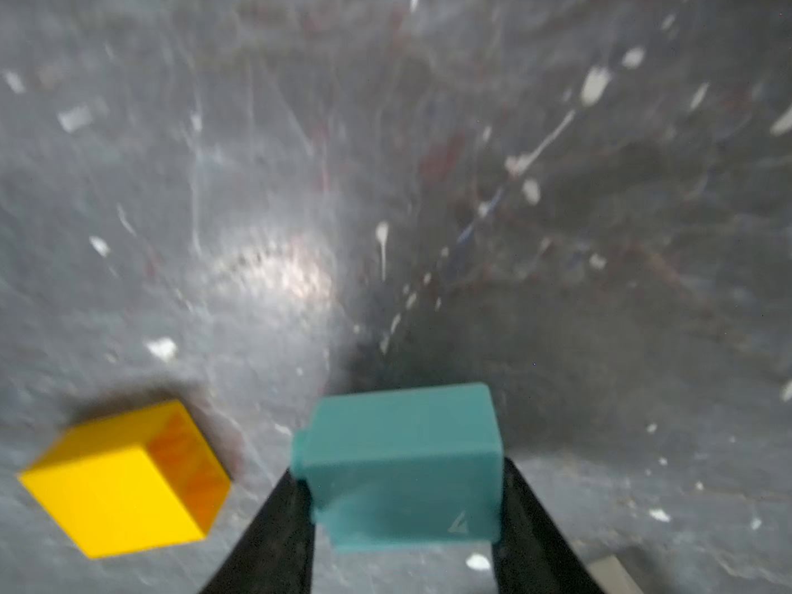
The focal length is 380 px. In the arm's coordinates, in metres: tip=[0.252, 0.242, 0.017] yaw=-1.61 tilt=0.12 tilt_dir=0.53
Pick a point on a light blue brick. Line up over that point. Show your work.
Light blue brick: at (403, 446)
Going straight down, the gripper lands at: (411, 473)
Error right in the picture ≈ -0.001 m
Error up in the picture ≈ 0.021 m
Picture right, in the arm's axes = (cos(yaw), sin(yaw)) = (cos(-1.61), sin(-1.61)) = (-0.039, -0.999)
Picture up, in the arm's axes = (-sin(yaw), cos(yaw)) = (0.999, -0.039)
Move = error right × picture right + error up × picture up = -0.001 × (-0.039, -0.999) + 0.021 × (0.999, -0.039) = (0.021, 0.000) m
Target = tip + move = (0.252, 0.242) + (0.021, 0.000) = (0.273, 0.242) m
Distance to move = √(0.021² + 0.000²) = 0.021 m
Lined up already (within 0.02 m)? 0.021 ≥ 0.02, so no
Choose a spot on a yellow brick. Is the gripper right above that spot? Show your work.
Yellow brick: at (124, 475)
Going straight down, the gripper lands at: (411, 473)
Error right in the picture ≈ -0.071 m
Error up in the picture ≈ 0.000 m
Picture right, in the arm's axes = (cos(yaw), sin(yaw)) = (cos(-1.61), sin(-1.61)) = (-0.039, -0.999)
Picture up, in the arm's axes = (-sin(yaw), cos(yaw)) = (0.999, -0.039)
Move = error right × picture right + error up × picture up = -0.071 × (-0.039, -0.999) + 0.000 × (0.999, -0.039) = (0.003, 0.071) m
Target = tip + move = (0.252, 0.242) + (0.003, 0.071) = (0.255, 0.313) m
Distance to move = √(0.003² + 0.071²) = 0.071 m
Lined up (within 0.02 m)? 0.071 ≥ 0.02, so no
